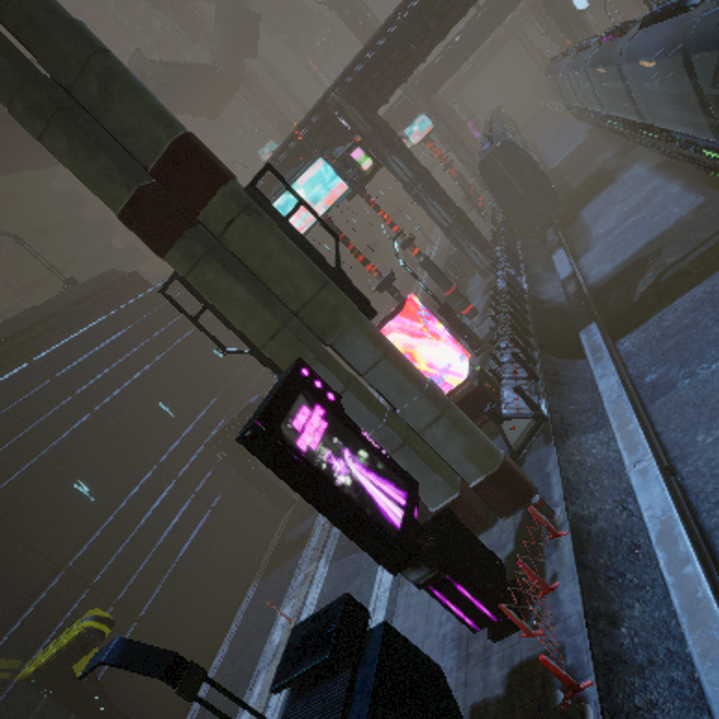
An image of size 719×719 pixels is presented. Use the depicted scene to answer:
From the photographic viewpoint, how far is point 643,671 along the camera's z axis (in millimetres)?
8354

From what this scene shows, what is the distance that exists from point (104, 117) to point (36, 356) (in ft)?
52.5

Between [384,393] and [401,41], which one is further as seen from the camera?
[401,41]

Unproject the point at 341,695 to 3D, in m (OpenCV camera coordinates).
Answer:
(-0.18, 3.80, 6.39)

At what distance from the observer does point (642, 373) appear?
51.1 ft

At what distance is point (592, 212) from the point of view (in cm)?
3104

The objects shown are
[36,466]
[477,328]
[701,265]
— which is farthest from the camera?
[477,328]

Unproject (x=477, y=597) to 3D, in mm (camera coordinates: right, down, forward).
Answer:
(2053, 4128, 9758)

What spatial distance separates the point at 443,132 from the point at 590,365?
1841 inches

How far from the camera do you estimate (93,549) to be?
2029cm

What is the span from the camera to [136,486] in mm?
23490

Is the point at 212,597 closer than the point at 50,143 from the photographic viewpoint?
No

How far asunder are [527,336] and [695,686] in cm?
1394

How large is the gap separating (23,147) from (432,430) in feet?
116

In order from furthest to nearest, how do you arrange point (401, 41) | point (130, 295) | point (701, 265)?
point (130, 295) > point (401, 41) > point (701, 265)

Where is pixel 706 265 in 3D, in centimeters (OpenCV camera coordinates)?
(1050, -277, 1734)

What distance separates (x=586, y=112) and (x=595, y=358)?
2755 centimetres

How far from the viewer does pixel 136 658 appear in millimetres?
6688

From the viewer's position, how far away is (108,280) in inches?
1222

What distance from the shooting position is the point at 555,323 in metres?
22.0

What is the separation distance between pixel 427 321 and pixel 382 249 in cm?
4535

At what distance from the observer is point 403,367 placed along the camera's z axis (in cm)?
1232
